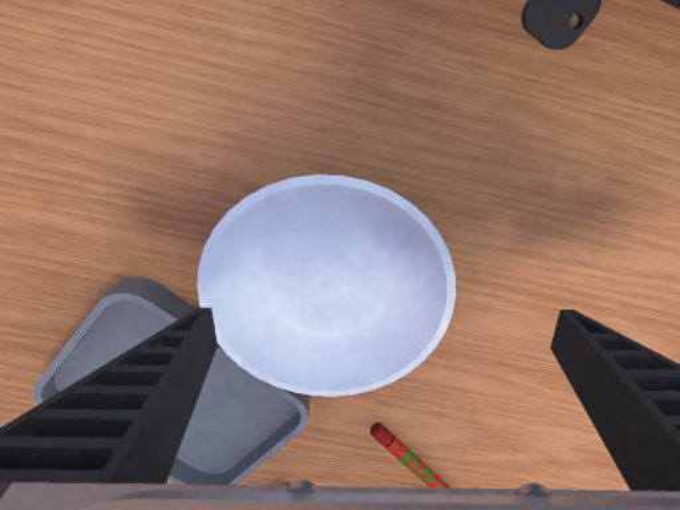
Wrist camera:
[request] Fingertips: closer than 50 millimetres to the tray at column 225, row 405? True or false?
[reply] False.
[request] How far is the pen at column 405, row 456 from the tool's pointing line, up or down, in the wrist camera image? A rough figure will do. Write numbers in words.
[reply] One hundred millimetres down.
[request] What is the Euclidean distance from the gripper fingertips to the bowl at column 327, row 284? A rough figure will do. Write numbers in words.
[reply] Forty-four millimetres.
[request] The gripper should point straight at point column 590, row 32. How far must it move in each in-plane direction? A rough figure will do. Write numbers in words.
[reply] Sixty-two millimetres right and seventy-eight millimetres up.
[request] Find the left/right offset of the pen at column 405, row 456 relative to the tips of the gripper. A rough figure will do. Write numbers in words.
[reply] Seventeen millimetres right.
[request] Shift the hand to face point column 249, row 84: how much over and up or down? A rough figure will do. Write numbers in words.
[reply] Forty-three millimetres left and sixty-three millimetres up.
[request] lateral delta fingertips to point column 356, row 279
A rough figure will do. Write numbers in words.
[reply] Seven millimetres left.
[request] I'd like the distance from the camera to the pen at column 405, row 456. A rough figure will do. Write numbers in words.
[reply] Two hundred six millimetres.
